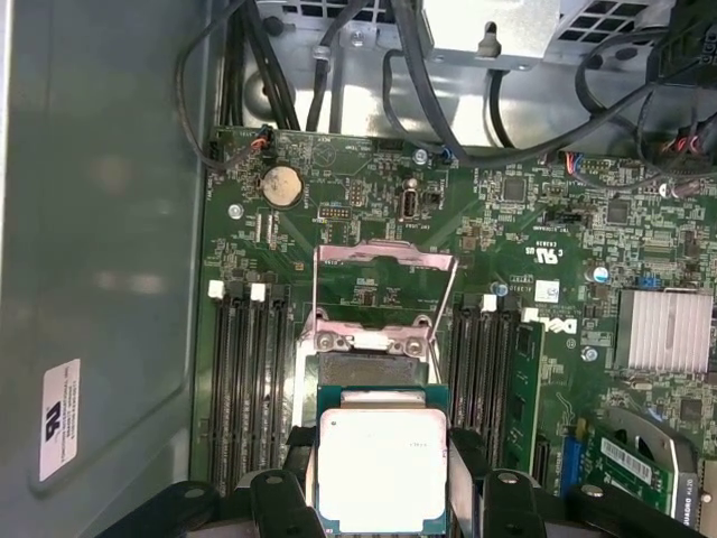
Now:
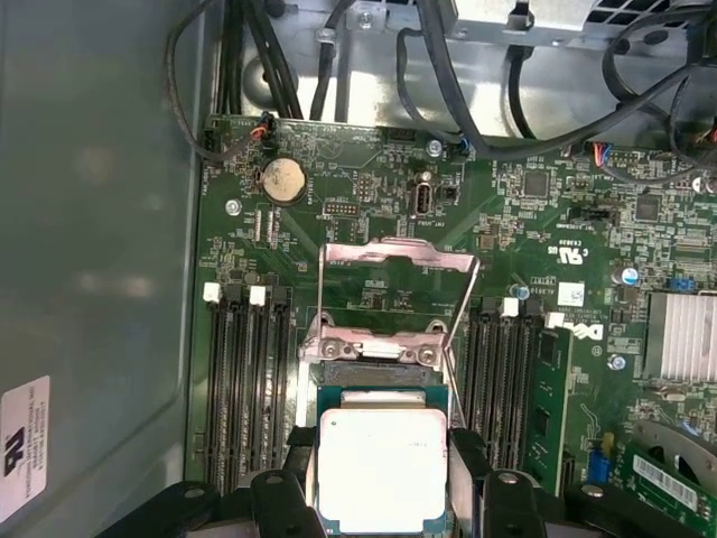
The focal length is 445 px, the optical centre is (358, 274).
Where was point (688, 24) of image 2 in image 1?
[653, 42]
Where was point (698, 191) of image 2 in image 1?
[664, 196]
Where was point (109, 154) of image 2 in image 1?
[128, 166]
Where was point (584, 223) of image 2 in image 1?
[559, 226]
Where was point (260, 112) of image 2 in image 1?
[260, 124]
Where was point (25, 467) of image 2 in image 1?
[61, 436]
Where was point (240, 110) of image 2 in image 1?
[241, 121]
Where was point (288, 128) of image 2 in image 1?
[286, 138]
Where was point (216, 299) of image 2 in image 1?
[220, 296]
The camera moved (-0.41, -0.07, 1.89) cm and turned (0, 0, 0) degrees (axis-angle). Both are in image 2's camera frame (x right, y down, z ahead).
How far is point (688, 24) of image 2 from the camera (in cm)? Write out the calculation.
Match in image 1: (653, 42)
Lens distortion: small
Without the rotation = (653, 42) rotated by (0, 0, 0) degrees = (653, 42)
Shift in x = 653 − 688 = -35 px
Pixels from centre = 653 − 358 = 295 px
Depth = (focal length × move right − pixels from centre × move ahead) ÷ shift = (445 × (-0.41) − 295 × 1.89) ÷ (-35) = (-182.45 − 557.55) ÷ (-35) = -740 ÷ (-35) = 21.1 cm
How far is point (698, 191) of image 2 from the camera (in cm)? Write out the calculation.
Match in image 1: (664, 196)
Lens distortion: small
Without the rotation = (664, 196) rotated by (0, 0, 0) degrees = (664, 196)
Shift in x = 664 − 698 = -34 px
Pixels from centre = 664 − 358 = 306 px
Depth = (focal length × move right − pixels from centre × move ahead) ÷ shift = (445 × (-0.41) − 306 × 1.89) ÷ (-34) = (-182.45 − 578.34) ÷ (-34) = -760.79 ÷ (-34) = 22.4 cm
